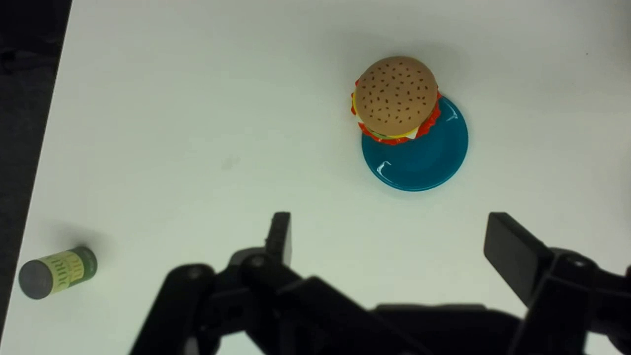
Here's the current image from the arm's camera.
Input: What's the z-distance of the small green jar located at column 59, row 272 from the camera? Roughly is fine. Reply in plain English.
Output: From the viewpoint of this photo, the small green jar located at column 59, row 272 is 16in away.
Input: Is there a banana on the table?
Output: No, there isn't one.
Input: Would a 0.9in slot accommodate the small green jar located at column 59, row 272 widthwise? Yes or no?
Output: No
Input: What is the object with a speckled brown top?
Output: A toy burger
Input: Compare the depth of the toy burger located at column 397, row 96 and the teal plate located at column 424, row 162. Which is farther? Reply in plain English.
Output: Between the toy burger located at column 397, row 96 and the teal plate located at column 424, row 162, the more distant from the lens is the teal plate.
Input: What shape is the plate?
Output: The plate is round.
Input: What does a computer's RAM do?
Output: It temporarily holds the data and programs the computer is currently using.
